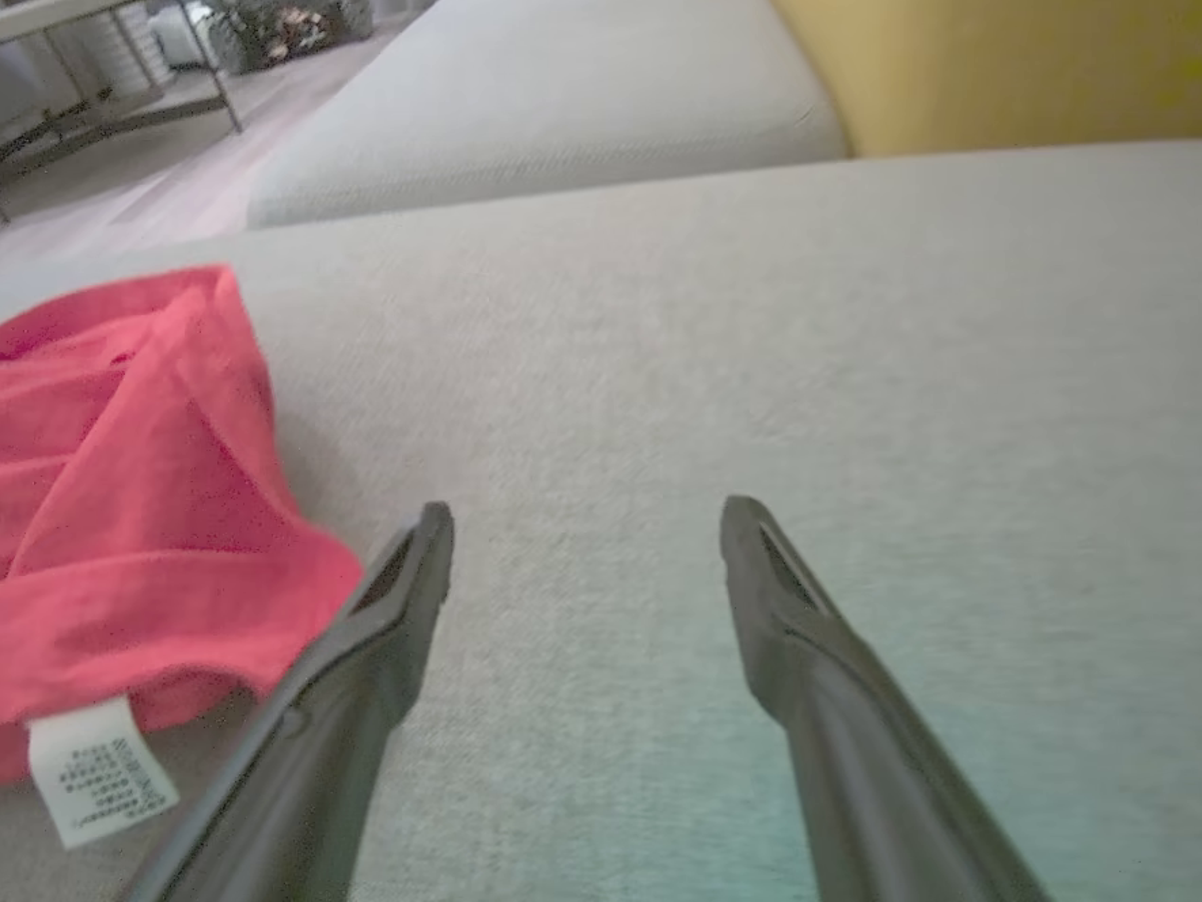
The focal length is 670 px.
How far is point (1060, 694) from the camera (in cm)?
14.7
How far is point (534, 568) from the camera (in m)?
0.19
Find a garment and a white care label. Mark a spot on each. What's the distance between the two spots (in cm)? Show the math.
Garment: at (48, 553), depth ≈ 17.0 cm
White care label: at (102, 781), depth ≈ 15.2 cm
Difference across the image ≈ 5.7 cm
Depth difference = 17.0 - 15.2 = 1.8 cm
Total distance = √(difference across the image² + depth difference²) = √(5.7² + 1.8²) = 6.0 cm
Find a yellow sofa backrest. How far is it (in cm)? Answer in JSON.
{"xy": [994, 34], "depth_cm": 42.8}
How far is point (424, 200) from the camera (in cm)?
59.1
